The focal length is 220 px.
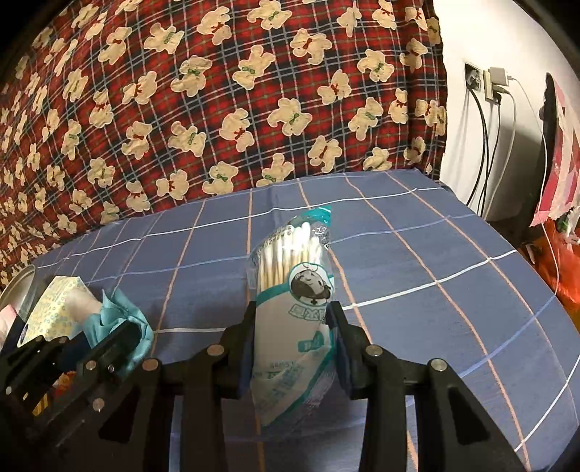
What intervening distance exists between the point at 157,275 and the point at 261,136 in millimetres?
282

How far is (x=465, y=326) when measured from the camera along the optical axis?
139mm

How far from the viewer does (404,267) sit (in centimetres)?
20.6

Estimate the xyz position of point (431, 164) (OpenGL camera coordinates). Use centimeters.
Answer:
(30.5, 18.8, -39.5)

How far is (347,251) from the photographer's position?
235mm

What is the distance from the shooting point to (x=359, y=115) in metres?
0.34

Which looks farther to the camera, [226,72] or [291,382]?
[226,72]

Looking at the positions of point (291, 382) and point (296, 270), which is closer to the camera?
point (291, 382)

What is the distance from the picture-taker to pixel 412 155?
39.8 cm

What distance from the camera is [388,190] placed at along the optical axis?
34.0 centimetres

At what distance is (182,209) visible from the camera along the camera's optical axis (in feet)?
1.22

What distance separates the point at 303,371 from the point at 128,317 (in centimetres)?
11.8

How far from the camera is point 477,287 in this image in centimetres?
16.5

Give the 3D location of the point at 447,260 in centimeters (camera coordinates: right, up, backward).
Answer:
(16.8, -1.1, -20.1)

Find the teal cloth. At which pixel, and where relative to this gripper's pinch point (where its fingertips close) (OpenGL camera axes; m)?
(119,312), offset (-0.113, -0.003, 0.022)

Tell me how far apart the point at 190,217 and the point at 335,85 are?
13.27 inches

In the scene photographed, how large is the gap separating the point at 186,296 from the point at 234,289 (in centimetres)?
5.2

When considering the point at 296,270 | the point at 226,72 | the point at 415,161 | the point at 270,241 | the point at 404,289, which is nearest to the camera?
the point at 296,270
